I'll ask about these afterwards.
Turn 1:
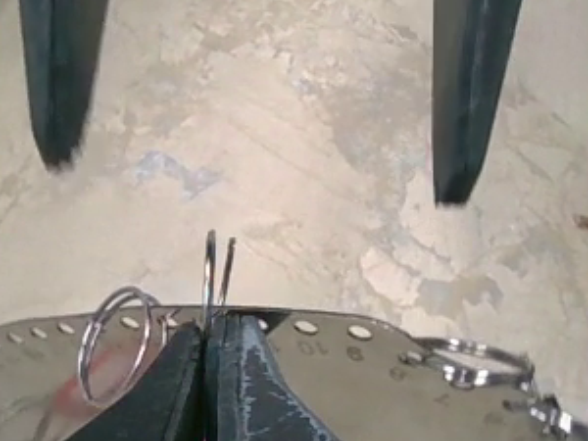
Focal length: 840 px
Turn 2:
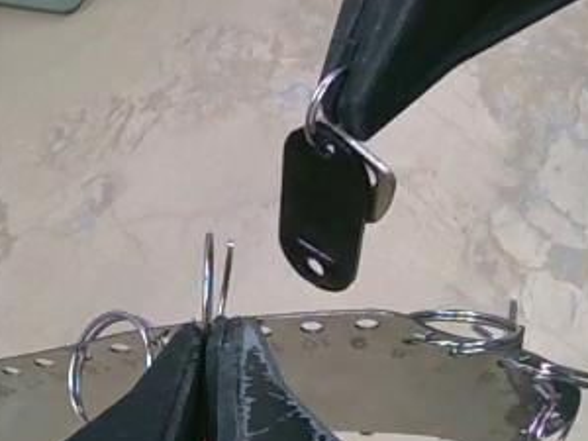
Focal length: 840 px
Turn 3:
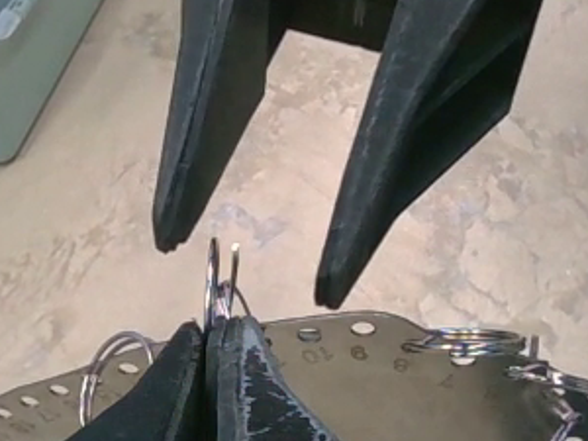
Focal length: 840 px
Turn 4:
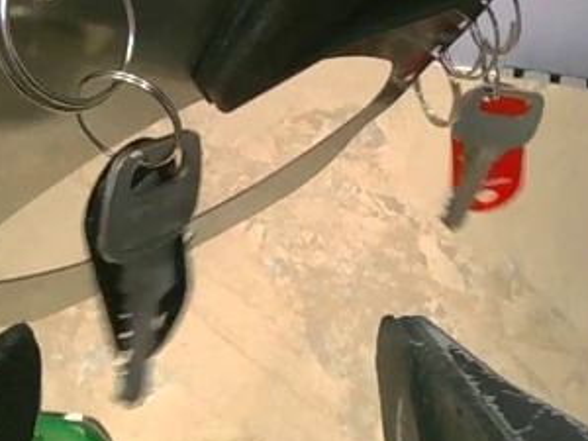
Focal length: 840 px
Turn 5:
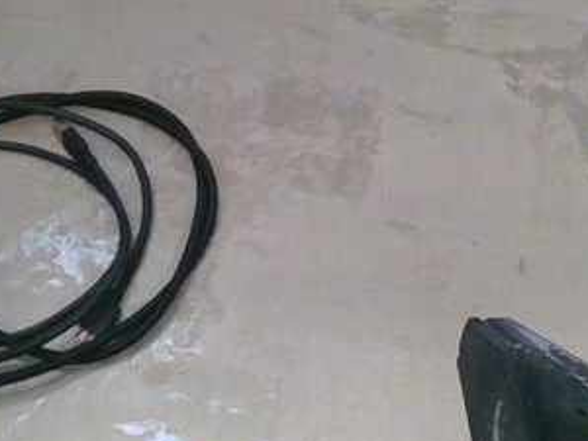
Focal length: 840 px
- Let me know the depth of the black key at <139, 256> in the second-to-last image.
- Around 0.146 meters
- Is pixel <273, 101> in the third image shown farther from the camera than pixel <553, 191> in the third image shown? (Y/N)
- Y
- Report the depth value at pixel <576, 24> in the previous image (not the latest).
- Around 0.710 meters
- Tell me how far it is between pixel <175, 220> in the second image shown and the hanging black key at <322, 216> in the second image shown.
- Around 0.326 meters
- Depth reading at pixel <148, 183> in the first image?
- Around 0.541 meters
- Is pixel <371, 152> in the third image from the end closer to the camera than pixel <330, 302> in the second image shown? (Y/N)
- Y
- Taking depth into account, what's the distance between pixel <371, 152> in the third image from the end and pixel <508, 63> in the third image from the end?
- Around 0.051 meters
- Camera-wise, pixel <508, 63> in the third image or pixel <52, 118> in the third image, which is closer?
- Pixel <508, 63> in the third image
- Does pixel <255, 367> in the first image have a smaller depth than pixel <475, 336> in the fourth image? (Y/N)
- Y
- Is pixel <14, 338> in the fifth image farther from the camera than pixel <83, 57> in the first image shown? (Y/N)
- Y
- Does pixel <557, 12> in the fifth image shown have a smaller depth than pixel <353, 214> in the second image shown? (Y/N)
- N
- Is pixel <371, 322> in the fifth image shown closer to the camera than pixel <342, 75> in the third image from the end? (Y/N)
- Y
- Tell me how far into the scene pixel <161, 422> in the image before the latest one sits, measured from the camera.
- Around 0.461 meters
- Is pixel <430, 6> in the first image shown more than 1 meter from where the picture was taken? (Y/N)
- N
